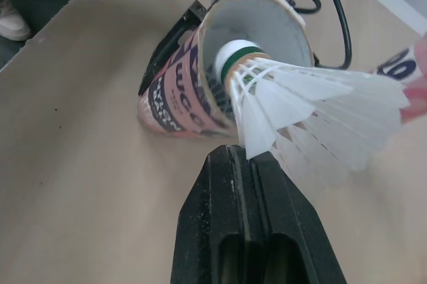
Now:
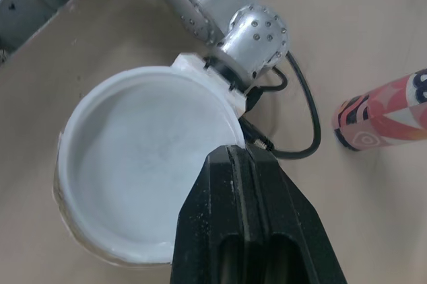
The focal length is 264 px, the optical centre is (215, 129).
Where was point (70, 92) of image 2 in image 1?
[47, 150]
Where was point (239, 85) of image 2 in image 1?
moved
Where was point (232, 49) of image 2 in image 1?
moved
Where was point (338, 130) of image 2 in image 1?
hidden
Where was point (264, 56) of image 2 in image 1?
moved
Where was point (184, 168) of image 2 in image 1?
hidden
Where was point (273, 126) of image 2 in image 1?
hidden
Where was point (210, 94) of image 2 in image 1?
moved
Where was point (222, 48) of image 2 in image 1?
moved
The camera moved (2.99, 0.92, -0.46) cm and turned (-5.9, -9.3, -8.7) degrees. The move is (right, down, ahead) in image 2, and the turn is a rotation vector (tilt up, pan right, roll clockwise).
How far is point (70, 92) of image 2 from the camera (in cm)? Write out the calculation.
Same point in image 1: (47, 150)
Lens distortion: small
With the camera's turn undone = (47, 150) rotated by (5.9, 9.3, 8.7) degrees = (103, 102)
Parallax in x = 103 - 70 = 33 px
Pixels from centre = 103 - 215 = -112 px
Depth = (focal length · move right - pixels from centre · move ahead) / parallax = (264 · 2.99 - (-112) · (-0.46)) / 33 = (789.36 - 51.52) / 33 = 737.84 / 33 = 22.4 cm
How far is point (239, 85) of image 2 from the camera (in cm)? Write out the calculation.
Same point in image 1: it moved, so can't triangulate
Estimated depth ≈ 20.6 cm
